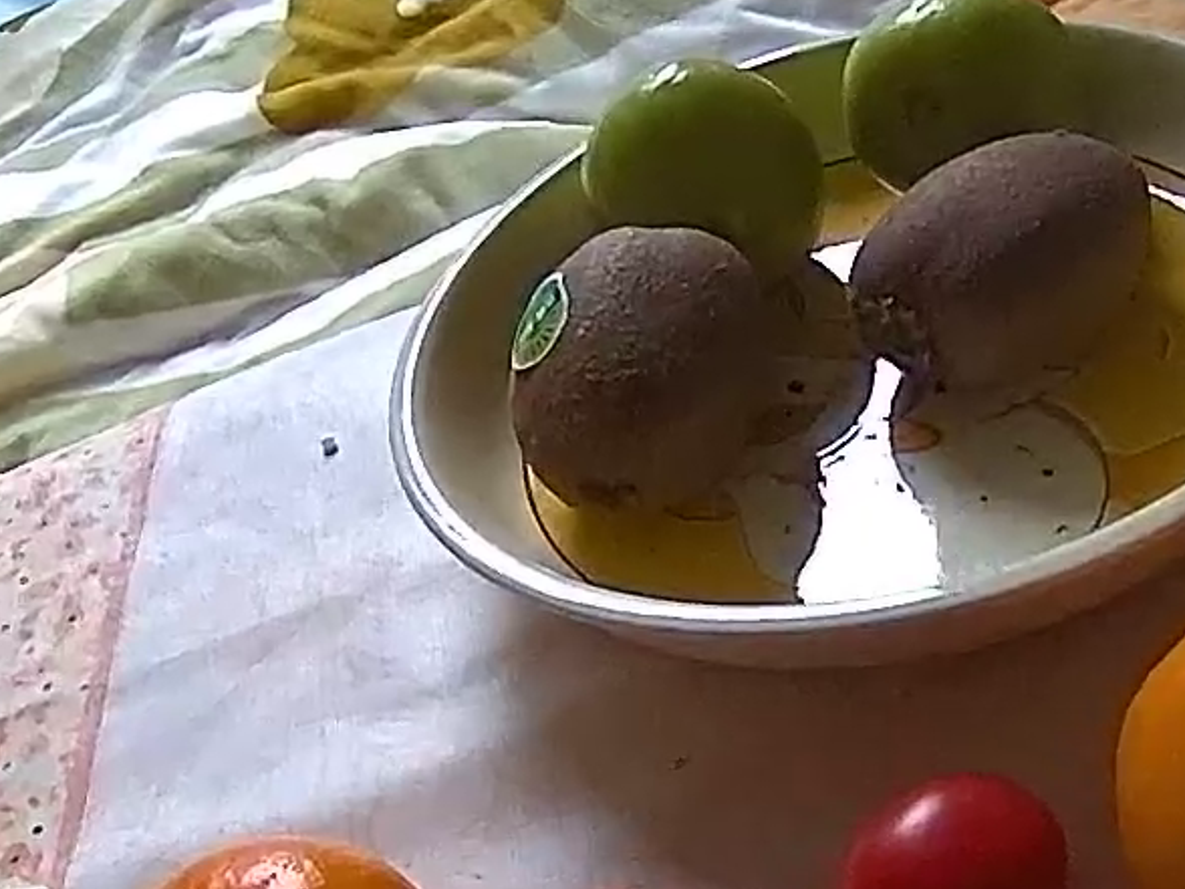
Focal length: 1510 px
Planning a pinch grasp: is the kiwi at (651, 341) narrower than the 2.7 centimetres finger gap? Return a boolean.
False
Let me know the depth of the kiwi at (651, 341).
The kiwi at (651, 341) sits about 271 millimetres away.
